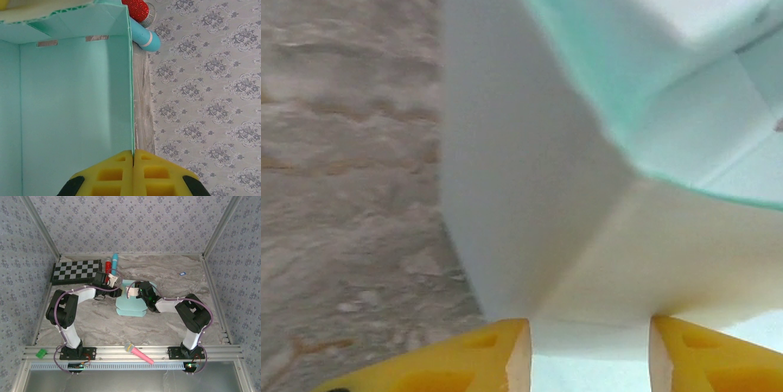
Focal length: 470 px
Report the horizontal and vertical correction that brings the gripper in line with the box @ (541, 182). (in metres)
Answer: Move 0.007 m to the left and 0.042 m up to align with the box @ (541, 182).
